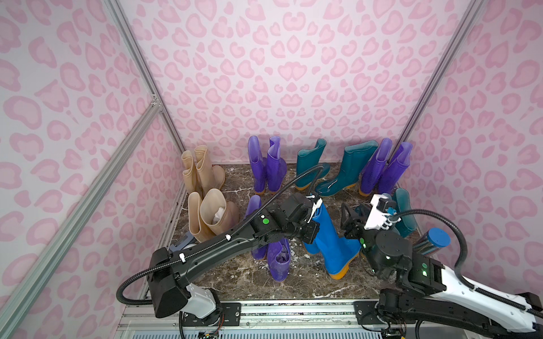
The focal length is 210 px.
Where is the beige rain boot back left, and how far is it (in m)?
(187, 156), 0.901 m
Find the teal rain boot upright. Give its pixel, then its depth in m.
(357, 156), 0.912 m
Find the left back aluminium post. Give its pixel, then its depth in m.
(174, 148), 1.134 m
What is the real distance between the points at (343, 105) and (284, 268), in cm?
77.4
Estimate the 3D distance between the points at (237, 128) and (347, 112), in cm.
56.1
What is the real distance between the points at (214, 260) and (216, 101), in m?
0.78
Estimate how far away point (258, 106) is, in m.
1.01
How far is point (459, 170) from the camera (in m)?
0.82
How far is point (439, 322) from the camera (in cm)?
55.8
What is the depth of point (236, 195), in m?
1.09
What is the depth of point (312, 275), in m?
0.84
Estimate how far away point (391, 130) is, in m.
1.11
